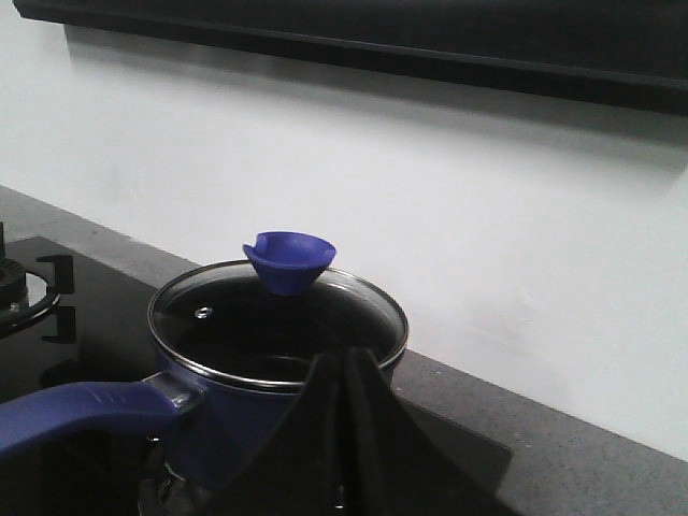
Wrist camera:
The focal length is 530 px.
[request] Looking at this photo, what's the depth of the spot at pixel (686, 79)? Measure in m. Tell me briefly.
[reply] The depth of the spot at pixel (686, 79) is 0.378 m.
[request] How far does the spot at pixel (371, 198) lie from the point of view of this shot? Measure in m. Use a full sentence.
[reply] Along the camera's viewing axis, the spot at pixel (371, 198) is 0.592 m out.
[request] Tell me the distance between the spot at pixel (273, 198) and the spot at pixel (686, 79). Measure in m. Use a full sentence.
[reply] Measured in 3D, the distance from the spot at pixel (273, 198) to the spot at pixel (686, 79) is 0.439 m.
